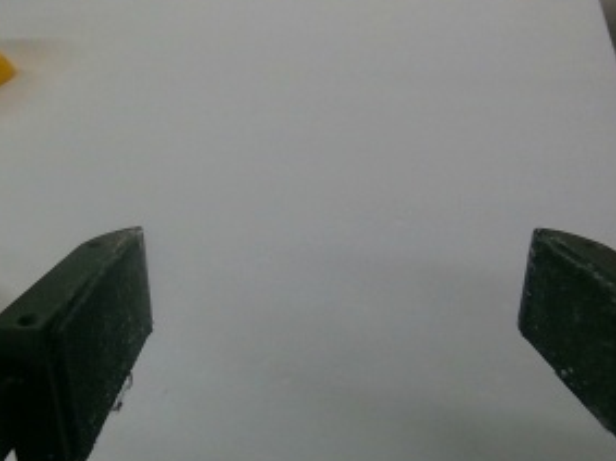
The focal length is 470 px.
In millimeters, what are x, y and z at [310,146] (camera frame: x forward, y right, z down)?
(206, 1, -37)

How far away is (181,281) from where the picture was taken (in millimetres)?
164

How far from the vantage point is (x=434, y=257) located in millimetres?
154

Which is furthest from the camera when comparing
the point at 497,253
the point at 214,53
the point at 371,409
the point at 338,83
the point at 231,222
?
the point at 214,53

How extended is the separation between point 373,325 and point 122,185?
13.2 cm

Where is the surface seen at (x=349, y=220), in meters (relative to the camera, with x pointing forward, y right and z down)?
(0.172, 0.015, -0.004)

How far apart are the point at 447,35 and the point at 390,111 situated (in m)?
0.078

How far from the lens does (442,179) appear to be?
0.179 m

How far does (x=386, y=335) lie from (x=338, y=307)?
0.018 m

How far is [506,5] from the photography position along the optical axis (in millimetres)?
275

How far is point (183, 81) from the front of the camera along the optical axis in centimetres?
27.3

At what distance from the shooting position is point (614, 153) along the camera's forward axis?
0.175 meters

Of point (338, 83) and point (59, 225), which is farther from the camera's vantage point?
point (338, 83)

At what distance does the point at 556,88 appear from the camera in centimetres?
20.9

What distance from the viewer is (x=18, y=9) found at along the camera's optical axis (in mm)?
443

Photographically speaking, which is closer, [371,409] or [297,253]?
[371,409]

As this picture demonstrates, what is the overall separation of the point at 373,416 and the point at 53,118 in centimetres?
24.8

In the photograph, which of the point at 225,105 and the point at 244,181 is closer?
the point at 244,181

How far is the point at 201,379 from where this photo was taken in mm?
136

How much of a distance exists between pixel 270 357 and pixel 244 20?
0.262 m

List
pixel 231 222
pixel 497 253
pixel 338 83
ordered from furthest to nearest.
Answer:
pixel 338 83
pixel 231 222
pixel 497 253

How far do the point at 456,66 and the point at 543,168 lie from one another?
0.277ft

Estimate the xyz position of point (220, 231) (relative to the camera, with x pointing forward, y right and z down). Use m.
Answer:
(0.178, -0.033, 0.000)
